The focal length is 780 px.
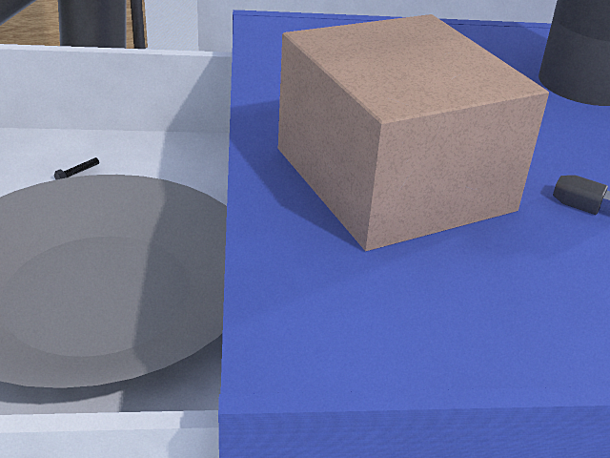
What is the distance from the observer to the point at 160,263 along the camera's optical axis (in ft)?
1.452

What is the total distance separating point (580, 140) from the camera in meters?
0.421

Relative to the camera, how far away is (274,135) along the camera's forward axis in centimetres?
40.7

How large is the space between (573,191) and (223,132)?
0.944 feet

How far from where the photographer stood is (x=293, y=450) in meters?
0.269

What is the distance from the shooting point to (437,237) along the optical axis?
342 mm

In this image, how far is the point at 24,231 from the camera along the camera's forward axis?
0.448 m

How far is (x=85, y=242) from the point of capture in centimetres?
45.4

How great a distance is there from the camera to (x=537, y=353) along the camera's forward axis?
0.286m

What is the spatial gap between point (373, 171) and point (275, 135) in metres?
0.110

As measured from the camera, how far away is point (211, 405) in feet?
1.203

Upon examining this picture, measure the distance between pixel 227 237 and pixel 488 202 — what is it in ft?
0.387

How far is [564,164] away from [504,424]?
178 mm

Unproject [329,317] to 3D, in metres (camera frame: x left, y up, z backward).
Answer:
(-0.009, -0.034, -0.296)

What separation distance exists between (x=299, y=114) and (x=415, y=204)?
0.073 metres

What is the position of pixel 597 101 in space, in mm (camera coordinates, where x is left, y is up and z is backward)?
(-174, 76, -456)

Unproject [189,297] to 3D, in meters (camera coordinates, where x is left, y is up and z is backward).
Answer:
(0.062, -0.037, -0.421)
